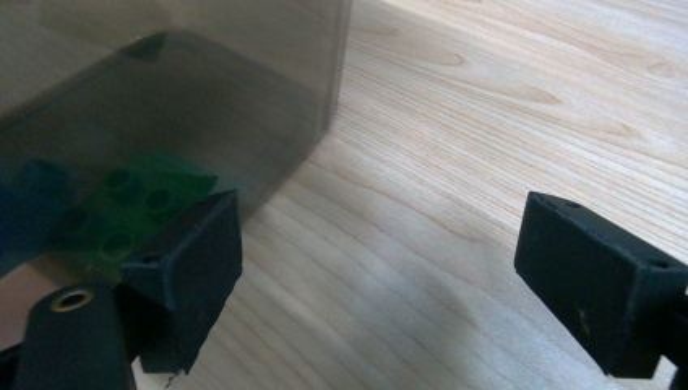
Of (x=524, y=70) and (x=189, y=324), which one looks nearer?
(x=189, y=324)

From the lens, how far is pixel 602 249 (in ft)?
0.225

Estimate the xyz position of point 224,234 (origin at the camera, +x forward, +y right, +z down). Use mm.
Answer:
(84, -28, 10)

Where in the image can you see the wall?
[163, 80]

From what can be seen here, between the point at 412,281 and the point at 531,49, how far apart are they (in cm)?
15.5

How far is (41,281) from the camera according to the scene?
9.8 cm

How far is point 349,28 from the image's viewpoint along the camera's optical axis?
20.2 cm

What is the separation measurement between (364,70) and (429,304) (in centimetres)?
12.1

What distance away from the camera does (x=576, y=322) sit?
0.075m

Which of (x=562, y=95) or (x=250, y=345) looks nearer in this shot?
(x=250, y=345)

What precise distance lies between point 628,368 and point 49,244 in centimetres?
14.7

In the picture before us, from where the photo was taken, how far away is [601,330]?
6.9cm

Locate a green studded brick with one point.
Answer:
(138,212)

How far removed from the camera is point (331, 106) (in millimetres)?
166

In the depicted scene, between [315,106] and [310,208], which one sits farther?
[315,106]

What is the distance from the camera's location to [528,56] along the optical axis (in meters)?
0.191

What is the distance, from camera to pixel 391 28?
202mm

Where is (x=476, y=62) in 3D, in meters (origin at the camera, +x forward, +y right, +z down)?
(0.187, 0.071, -0.070)

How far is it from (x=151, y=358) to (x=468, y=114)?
0.154 m
